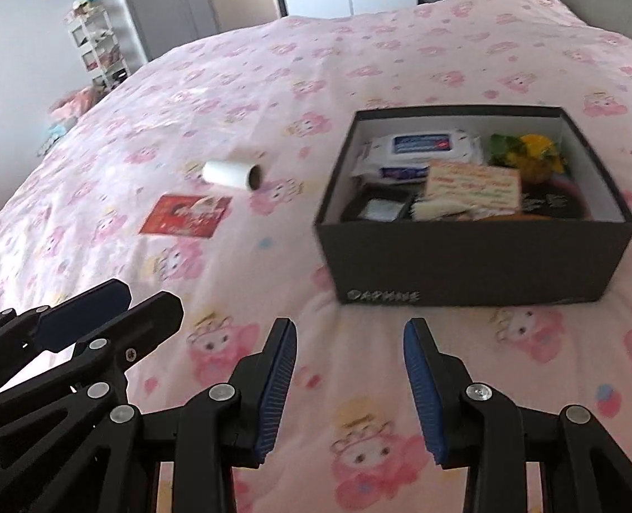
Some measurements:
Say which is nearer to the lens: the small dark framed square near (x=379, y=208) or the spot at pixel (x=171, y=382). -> spot at pixel (x=171, y=382)
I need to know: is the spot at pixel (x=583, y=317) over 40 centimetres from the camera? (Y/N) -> N
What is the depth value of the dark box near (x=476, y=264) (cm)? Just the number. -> 28
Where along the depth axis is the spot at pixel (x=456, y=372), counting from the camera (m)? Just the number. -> 0.09
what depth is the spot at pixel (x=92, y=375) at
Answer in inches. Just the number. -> 3
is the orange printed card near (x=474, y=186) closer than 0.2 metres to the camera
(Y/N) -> N
